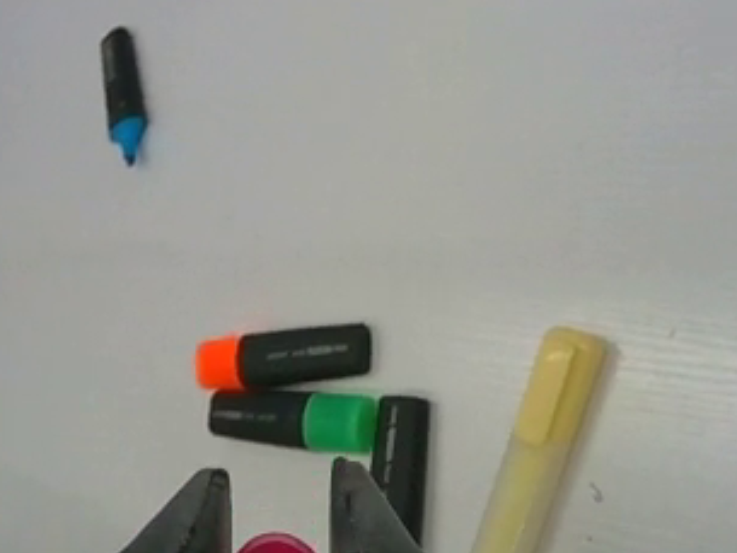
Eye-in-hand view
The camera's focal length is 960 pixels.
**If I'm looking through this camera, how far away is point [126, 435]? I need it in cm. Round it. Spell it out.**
fifty-four centimetres

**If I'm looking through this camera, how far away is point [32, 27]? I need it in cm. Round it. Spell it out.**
seventy centimetres

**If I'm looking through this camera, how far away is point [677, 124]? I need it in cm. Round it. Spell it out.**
thirty-six centimetres

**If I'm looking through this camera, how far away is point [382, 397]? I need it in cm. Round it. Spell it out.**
forty-one centimetres

